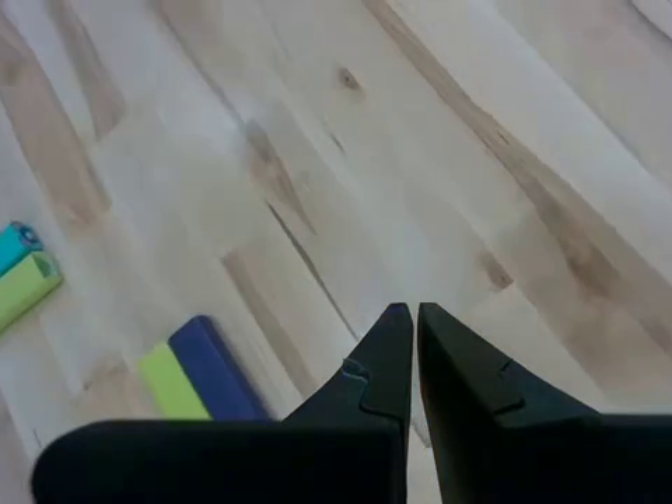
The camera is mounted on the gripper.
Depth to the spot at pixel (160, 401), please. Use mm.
about 270 mm

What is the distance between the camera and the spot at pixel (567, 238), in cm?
about 22.5 cm

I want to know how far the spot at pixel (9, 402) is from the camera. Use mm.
about 320 mm

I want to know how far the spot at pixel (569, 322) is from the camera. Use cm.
about 21.9 cm

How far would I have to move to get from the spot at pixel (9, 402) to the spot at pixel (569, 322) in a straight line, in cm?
about 35.3 cm

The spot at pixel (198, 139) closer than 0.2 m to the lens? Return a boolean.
false

